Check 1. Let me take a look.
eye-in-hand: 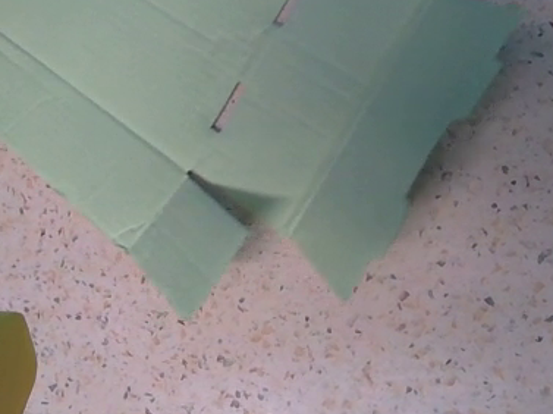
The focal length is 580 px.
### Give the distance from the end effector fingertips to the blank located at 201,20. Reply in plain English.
Distance is 156 millimeters.

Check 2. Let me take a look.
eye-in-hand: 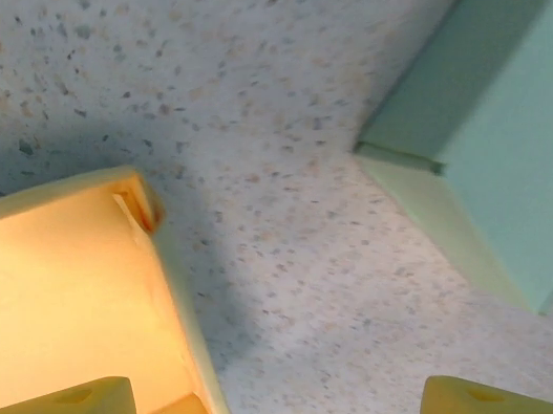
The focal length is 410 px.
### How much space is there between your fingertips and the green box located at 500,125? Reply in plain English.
Close to 125 millimeters.

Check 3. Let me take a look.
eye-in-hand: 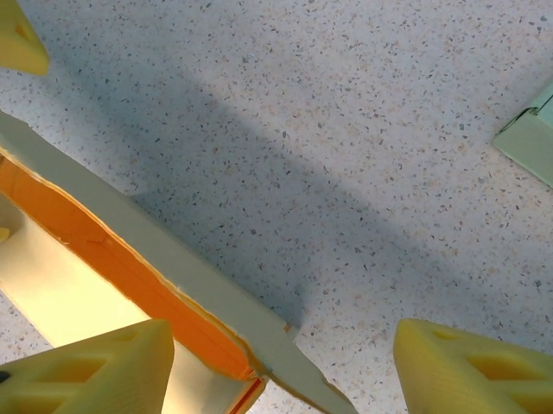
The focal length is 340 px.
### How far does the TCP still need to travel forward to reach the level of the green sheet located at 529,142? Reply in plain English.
The green sheet located at 529,142: 133 millimeters.

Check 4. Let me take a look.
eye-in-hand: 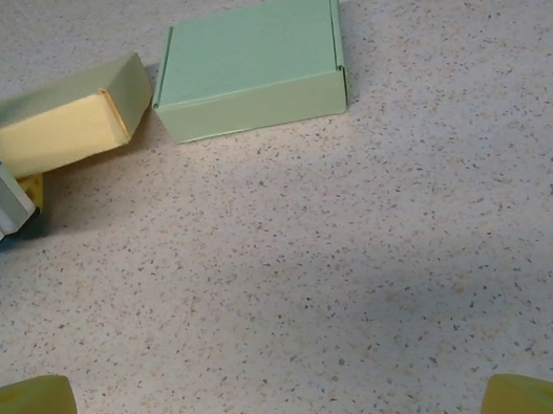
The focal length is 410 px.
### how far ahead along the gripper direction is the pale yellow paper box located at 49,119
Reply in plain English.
The pale yellow paper box located at 49,119: 240 millimeters.

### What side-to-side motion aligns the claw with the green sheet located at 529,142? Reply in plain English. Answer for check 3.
That's 151 millimeters right.

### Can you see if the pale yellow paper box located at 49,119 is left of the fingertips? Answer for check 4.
yes

